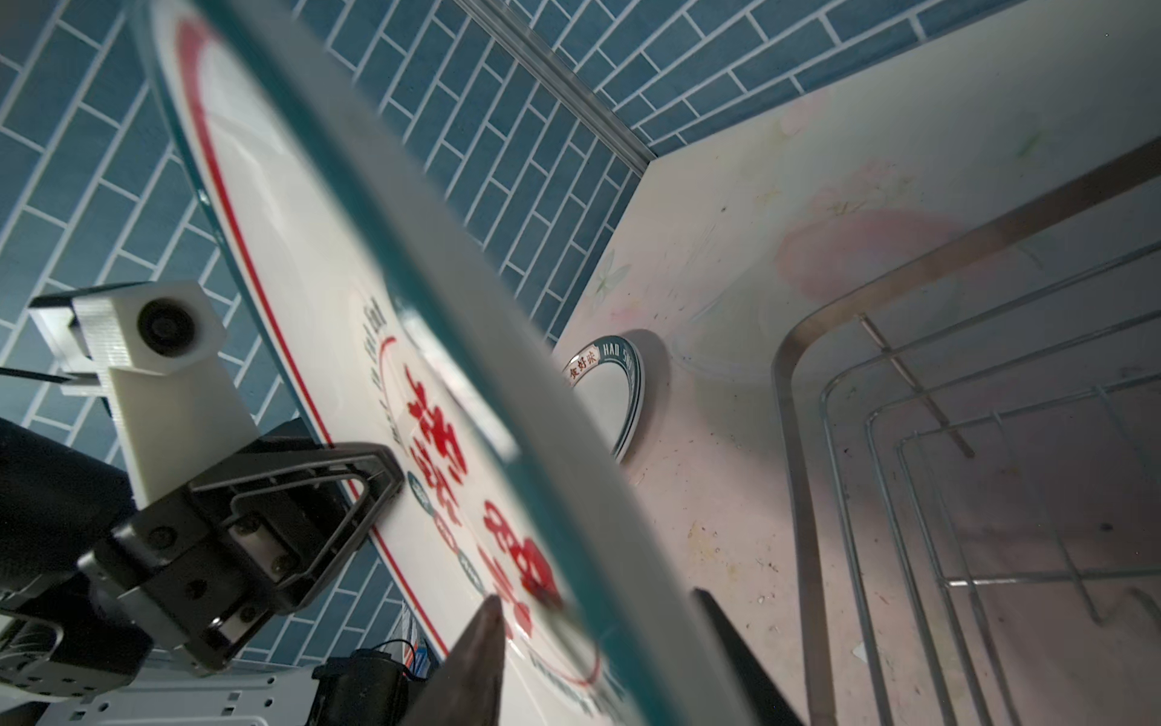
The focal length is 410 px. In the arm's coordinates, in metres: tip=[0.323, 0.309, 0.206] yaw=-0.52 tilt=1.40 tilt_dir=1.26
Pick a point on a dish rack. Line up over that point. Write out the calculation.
Dish rack: at (981, 434)
Spot straight below the gripper: (924, 722)
Gap right in the image ≈ 0.084 m
Gap up in the image ≈ 0.095 m
Image right, in the arm's axes = (cos(yaw), sin(yaw)) = (cos(-0.52), sin(-0.52)) = (0.868, -0.497)
Image up, in the arm's axes = (-sin(yaw), cos(yaw)) = (0.497, 0.868)
Move = gap right · image right + gap up · image up = 0.084 · (0.868, -0.497) + 0.095 · (0.497, 0.868) = (0.120, 0.041) m
Target = tip + move = (0.323, 0.309) + (0.120, 0.041) = (0.443, 0.350) m
Length of the move = √(0.120² + 0.041²) = 0.127 m
Already lined up (within 0.02 m)? 0.127 ≥ 0.02, so no
